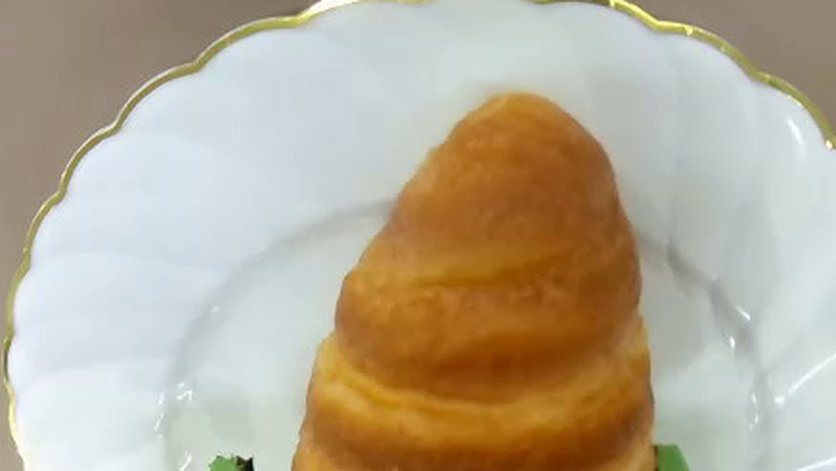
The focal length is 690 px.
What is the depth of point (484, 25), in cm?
10.4
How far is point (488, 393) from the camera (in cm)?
10.3
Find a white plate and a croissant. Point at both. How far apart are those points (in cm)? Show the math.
White plate: pixel (146, 286), depth ≈ 13.2 cm
Croissant: pixel (477, 391), depth ≈ 10.3 cm
Offset across the image ≈ 6.5 cm
Depth offset = 13.2 - 10.3 = 2.9 cm
Total distance = √(offset across the image² + depth offset²) = √(6.5² + 2.9²) = 7.1 cm
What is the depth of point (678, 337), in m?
0.132
